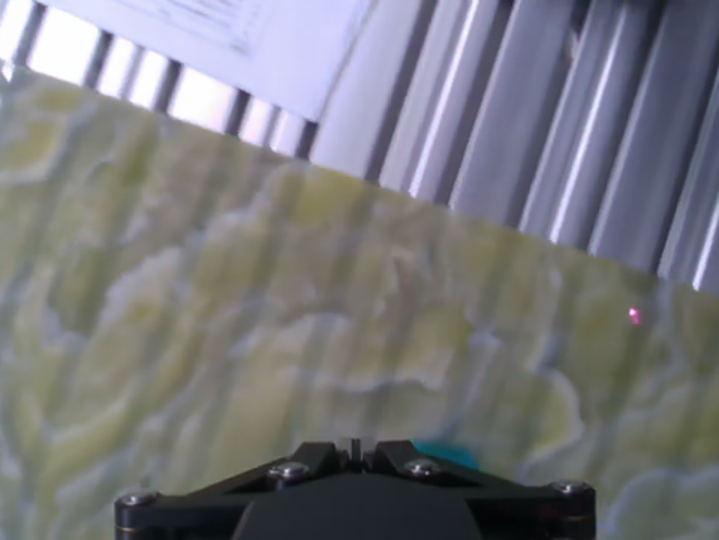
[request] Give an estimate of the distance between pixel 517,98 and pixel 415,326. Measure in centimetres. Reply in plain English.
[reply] They're about 13.5 cm apart.
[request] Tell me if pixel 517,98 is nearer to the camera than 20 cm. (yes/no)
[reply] No.
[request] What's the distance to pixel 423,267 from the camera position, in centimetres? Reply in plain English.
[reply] About 36.1 cm from the camera.
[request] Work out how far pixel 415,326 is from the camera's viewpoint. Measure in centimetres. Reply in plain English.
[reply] Its depth is about 35.9 cm.
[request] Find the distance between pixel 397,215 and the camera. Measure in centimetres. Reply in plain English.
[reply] Depth: 36.2 cm.
